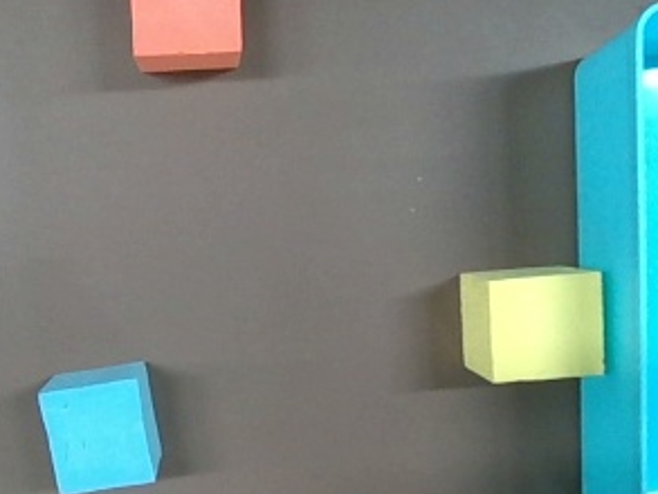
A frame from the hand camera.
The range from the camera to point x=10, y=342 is 525 mm.
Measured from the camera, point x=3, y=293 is 524 mm away.
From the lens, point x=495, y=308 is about 504 mm away.
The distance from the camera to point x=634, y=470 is 493 mm.
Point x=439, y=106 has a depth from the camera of 556 mm.
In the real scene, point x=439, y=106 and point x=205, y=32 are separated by 157 mm, point to point.
